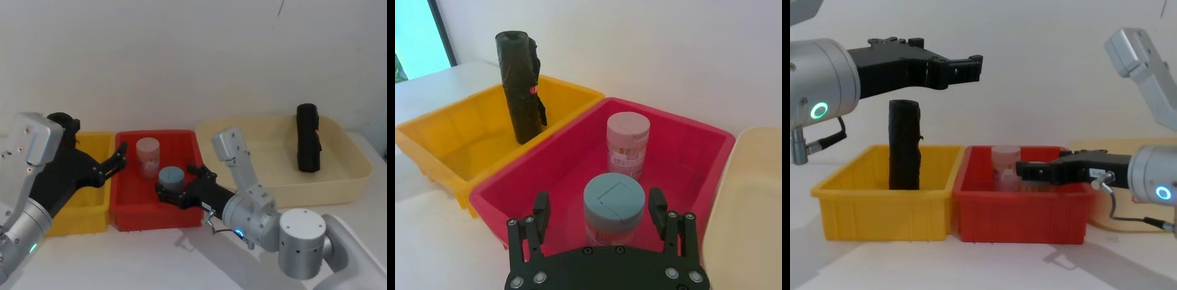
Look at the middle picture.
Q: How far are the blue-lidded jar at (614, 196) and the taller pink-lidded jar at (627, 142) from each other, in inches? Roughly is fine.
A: ~4 in.
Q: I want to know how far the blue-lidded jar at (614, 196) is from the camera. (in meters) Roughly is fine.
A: ~0.19 m.
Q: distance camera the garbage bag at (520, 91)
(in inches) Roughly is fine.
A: ~13 in.
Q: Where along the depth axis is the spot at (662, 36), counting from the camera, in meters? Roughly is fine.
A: ~0.35 m.
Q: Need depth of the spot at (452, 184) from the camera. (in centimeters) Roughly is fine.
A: ~22 cm.
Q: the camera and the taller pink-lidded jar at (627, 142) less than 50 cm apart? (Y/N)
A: Y.
